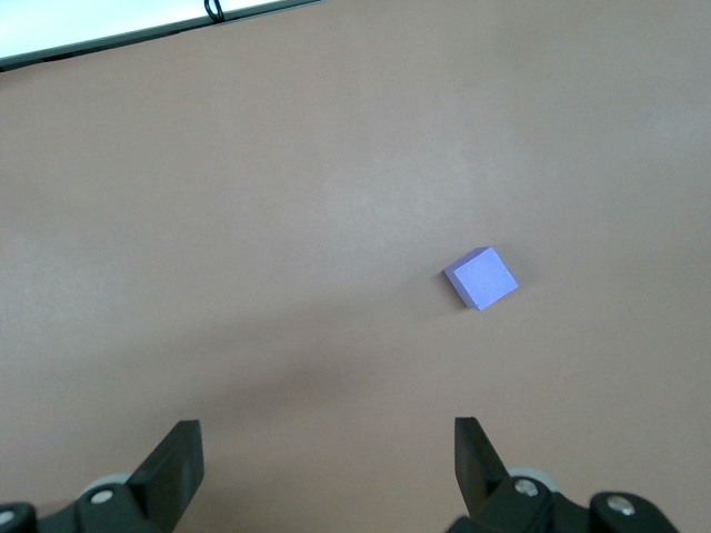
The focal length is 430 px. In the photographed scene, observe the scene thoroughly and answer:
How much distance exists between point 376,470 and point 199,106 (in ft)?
1.84

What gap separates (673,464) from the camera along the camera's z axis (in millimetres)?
616

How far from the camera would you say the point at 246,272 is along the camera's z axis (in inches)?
23.18

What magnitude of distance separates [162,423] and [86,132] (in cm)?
41.1

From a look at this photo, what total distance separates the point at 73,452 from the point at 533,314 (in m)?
0.67

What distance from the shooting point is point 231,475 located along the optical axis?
0.60 meters

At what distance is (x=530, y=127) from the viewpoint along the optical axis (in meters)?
0.59

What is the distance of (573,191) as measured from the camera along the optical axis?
599 millimetres

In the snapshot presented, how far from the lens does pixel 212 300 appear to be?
1.930 feet

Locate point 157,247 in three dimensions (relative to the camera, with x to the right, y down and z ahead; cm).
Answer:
(-27.4, -2.9, 58.4)

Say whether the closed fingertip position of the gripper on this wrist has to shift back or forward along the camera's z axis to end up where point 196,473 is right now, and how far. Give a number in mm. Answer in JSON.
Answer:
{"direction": "back", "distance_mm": 19}

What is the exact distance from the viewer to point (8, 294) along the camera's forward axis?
22.86 inches

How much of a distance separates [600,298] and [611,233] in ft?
0.30

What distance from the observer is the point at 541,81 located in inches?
23.34

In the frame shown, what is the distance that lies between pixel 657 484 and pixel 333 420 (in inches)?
18.79

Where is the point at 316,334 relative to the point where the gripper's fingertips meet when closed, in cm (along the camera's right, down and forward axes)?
(-4.7, 3.2, 43.0)

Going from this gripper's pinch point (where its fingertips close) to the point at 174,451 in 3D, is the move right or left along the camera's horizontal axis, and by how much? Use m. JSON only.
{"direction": "left", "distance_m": 0.044}

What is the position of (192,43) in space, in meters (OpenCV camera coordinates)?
(-0.224, -0.304, 0.578)

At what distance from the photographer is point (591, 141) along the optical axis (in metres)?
0.60

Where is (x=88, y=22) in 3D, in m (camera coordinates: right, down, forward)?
(-0.347, -0.316, 0.548)

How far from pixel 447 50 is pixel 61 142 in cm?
54.0

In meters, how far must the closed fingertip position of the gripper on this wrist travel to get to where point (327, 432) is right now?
0.47
